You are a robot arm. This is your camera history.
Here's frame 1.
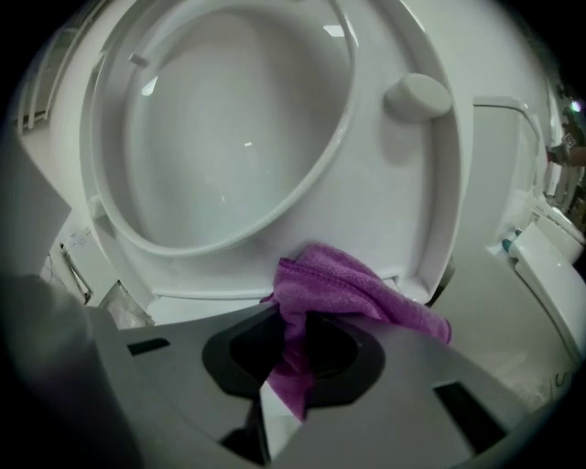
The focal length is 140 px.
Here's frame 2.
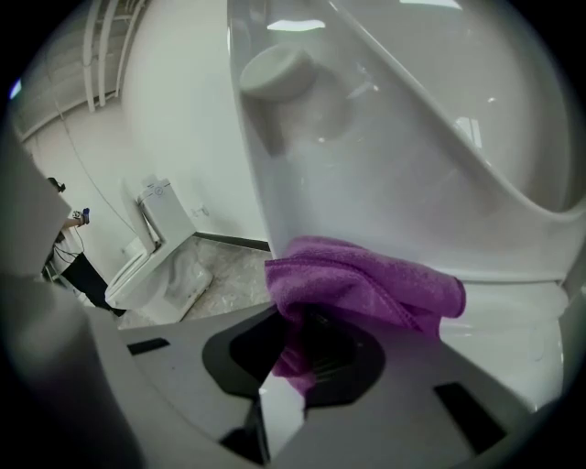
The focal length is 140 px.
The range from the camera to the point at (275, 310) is 8.9 cm.
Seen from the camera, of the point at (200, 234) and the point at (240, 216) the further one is the point at (200, 234).
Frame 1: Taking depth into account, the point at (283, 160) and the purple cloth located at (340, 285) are 11.8 cm apart.
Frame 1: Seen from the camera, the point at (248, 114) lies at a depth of 10.5 cm.
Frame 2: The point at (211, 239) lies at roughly 143.2 cm from the camera.
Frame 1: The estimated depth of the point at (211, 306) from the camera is 14.0 cm.
